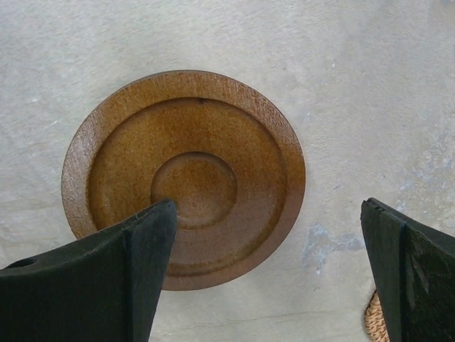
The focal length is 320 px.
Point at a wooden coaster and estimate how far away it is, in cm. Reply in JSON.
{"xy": [187, 140], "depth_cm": 14.7}
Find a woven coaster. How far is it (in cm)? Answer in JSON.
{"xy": [373, 316], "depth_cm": 22.7}
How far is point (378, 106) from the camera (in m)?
0.172
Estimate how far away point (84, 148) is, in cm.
13.6
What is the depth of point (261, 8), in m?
0.137
